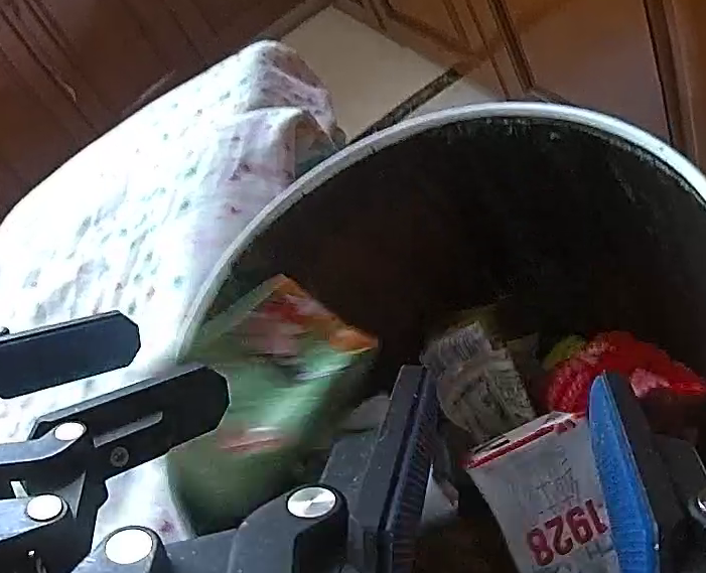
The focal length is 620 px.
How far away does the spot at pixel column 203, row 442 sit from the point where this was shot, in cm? 19.2
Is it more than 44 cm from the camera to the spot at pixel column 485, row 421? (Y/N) N
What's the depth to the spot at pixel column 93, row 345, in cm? 18.8
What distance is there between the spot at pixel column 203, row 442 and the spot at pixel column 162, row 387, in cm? 4.8
